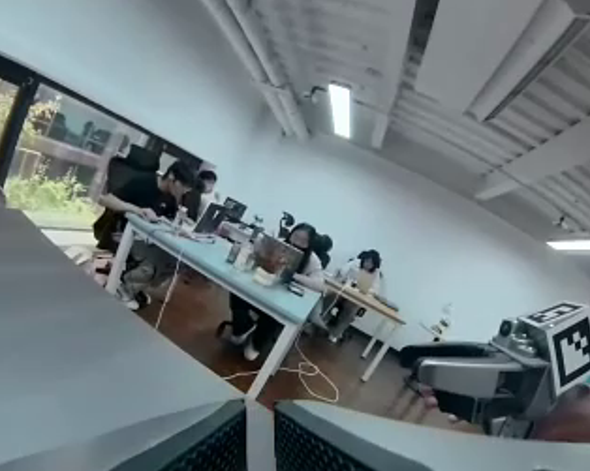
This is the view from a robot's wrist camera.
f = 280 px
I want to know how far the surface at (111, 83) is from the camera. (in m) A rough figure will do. 1.73 m.
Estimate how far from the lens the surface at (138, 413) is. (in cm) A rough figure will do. 34 cm.
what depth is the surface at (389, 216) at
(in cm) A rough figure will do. 394 cm.
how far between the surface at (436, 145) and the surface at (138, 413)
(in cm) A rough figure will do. 419 cm.
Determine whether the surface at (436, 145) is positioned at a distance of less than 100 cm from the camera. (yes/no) No.
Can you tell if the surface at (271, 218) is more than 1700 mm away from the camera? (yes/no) Yes.
